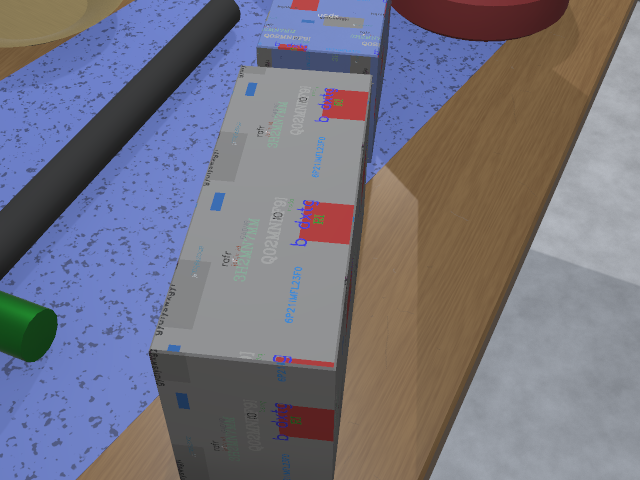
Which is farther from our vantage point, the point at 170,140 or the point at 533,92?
the point at 533,92

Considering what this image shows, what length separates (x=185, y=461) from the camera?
0.33m

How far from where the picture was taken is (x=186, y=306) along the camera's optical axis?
0.949 feet

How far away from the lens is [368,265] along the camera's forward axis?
434mm

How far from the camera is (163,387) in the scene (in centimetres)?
29.1

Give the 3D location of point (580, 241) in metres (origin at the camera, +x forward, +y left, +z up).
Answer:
(1.290, -0.417, -0.002)

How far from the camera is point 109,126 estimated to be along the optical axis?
1.564ft

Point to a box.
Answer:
[268,282]

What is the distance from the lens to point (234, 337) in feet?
0.92

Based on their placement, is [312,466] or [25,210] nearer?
[312,466]

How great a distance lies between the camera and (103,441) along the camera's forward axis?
0.36 meters

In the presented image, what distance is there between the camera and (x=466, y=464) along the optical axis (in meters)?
1.02

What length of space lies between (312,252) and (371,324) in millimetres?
109

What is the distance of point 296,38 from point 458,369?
200mm

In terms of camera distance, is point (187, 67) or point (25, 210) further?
point (187, 67)

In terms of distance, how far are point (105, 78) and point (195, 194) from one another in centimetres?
13.7

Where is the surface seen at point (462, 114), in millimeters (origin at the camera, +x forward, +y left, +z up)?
(526, -93, 82)

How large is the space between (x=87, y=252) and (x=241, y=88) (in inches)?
5.22
